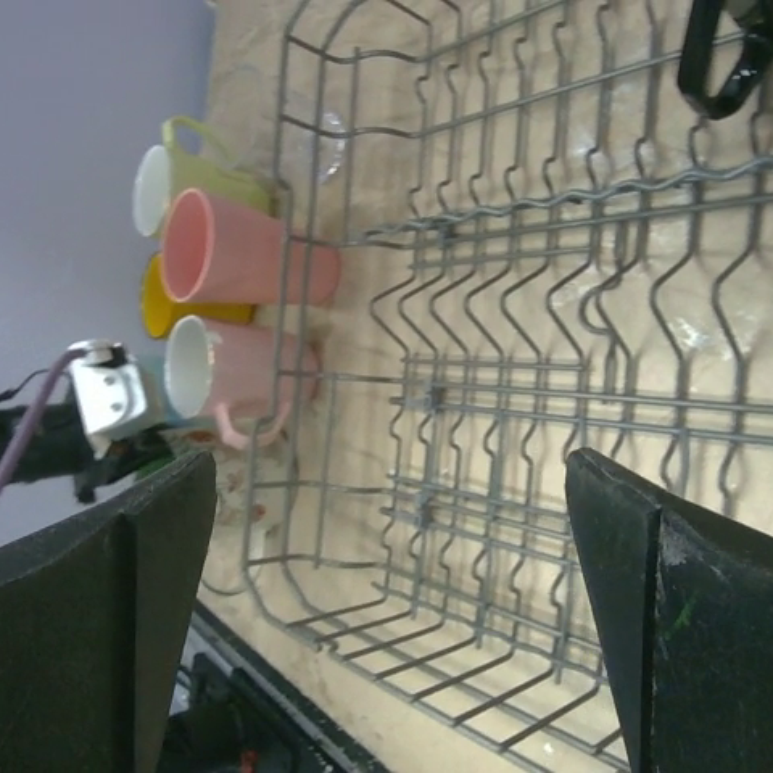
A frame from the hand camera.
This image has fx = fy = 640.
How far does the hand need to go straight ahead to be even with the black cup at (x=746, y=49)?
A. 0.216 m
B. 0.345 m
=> A
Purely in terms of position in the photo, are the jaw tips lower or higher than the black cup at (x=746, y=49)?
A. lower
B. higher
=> A
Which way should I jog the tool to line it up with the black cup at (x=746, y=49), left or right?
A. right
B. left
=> A
